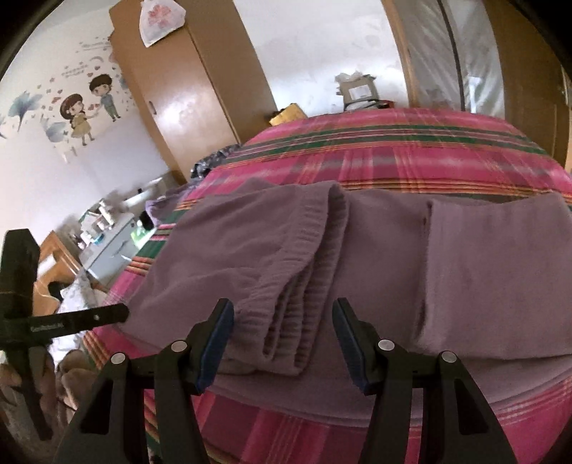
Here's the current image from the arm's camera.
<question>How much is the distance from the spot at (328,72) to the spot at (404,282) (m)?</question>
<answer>Roughly 1.52 meters</answer>
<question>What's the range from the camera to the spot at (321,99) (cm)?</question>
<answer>Roughly 126 centimeters</answer>
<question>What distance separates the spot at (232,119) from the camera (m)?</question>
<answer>Roughly 1.09 meters</answer>
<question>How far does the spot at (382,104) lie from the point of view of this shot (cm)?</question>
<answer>Roughly 98 centimeters</answer>
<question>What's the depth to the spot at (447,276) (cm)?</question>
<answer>Roughly 10 centimeters</answer>
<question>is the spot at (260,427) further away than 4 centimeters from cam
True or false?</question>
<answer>True</answer>
